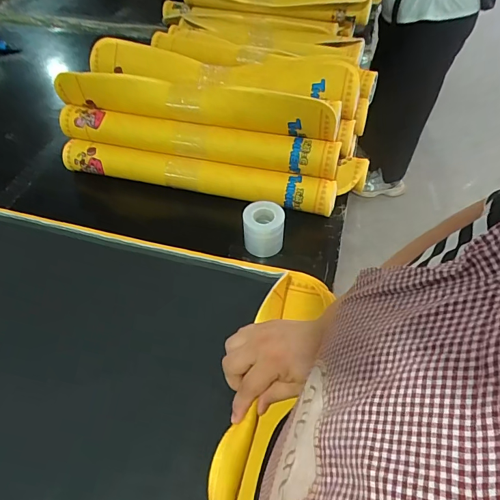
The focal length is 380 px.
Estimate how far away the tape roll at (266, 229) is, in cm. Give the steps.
Endpoints: (263, 200), (263, 258)
Real span ≈ 9.0 cm
Span in the image = 258 - 200 = 58 px
Distance from the camera = focal length × real span / span in the image = 380 × 9.0 / 58 = 59.0 cm
